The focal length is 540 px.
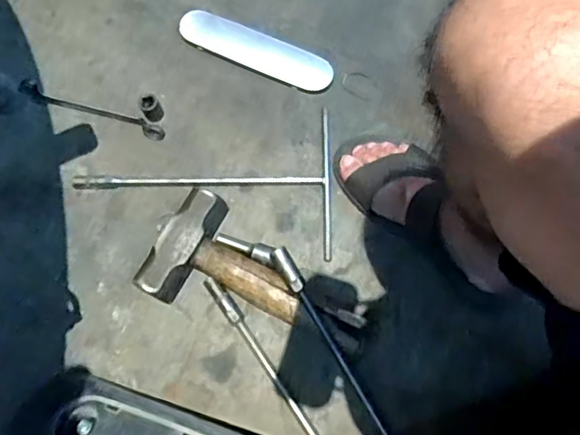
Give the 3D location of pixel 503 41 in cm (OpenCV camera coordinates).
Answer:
(7.9, -6.5, 18.7)

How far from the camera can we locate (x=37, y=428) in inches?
23.18

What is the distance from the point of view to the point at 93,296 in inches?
26.03

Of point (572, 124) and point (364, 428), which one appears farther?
point (364, 428)

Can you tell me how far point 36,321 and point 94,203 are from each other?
0.143 meters

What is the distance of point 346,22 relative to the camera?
752 mm

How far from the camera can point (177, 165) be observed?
69.2 centimetres

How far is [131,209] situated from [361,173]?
278 mm

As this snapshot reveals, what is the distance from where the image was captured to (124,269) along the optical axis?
0.666m

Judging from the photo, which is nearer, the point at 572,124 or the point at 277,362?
the point at 572,124

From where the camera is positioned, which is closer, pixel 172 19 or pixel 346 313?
pixel 346 313

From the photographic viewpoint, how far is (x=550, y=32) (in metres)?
0.173

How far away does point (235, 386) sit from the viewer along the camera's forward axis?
0.631 meters

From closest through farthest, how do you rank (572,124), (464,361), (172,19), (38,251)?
1. (572,124)
2. (464,361)
3. (38,251)
4. (172,19)

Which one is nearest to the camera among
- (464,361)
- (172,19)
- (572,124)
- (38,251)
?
(572,124)

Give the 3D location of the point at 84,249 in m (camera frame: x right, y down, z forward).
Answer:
(-0.236, 0.031, 0.673)

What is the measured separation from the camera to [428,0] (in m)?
0.762

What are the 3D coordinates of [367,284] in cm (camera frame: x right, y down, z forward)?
(9.3, 7.4, 65.1)

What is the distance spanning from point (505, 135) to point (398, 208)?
0.441 m

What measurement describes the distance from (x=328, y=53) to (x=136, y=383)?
0.460 metres

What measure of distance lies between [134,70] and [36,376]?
1.246 ft

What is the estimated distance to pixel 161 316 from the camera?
2.135ft

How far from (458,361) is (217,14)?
545 mm
